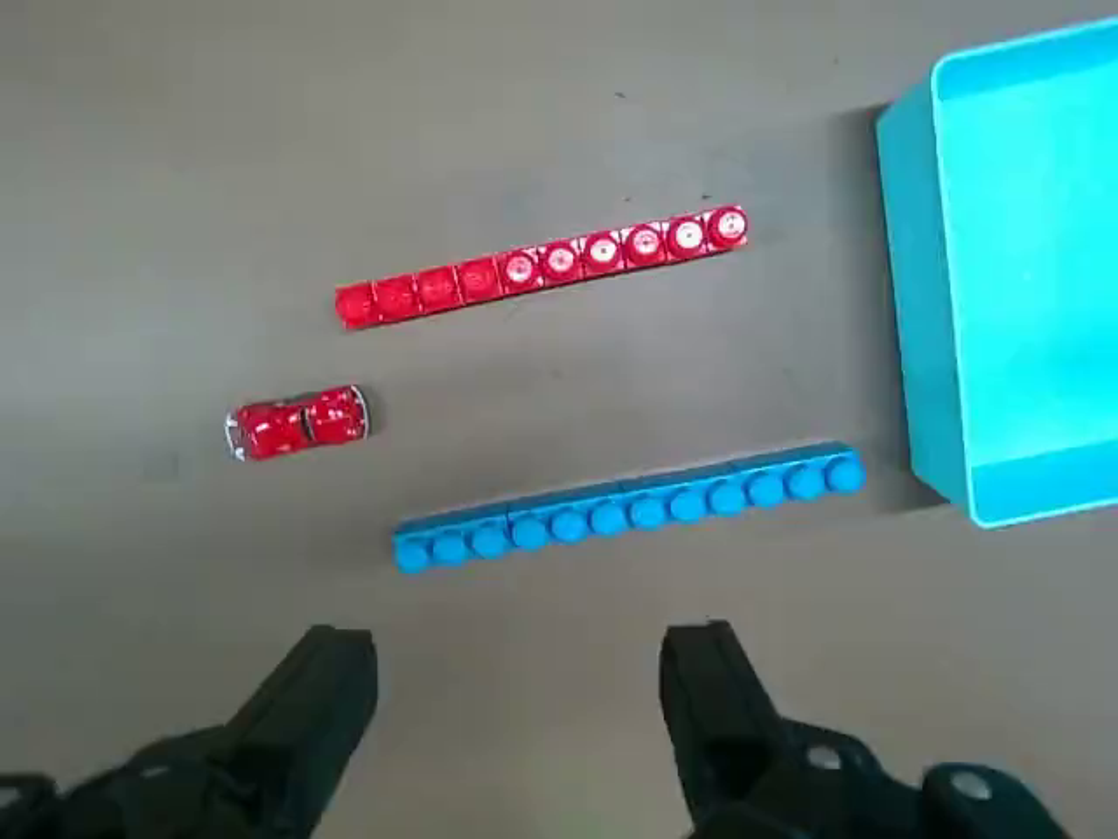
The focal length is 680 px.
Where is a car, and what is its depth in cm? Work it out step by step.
Position in the image: (332, 418)
Edges: (292, 399), (302, 449)
Size in the image = sqrt((302 - 292)^2 + (449 - 399)^2) = 51 px
Physical size ≈ 4.0 cm
Distance = focal length * physical size / size in the image = 680 * 4.0 / 51 = 53.3 cm
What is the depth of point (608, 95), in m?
0.516
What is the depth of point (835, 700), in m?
0.617
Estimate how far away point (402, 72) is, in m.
0.512
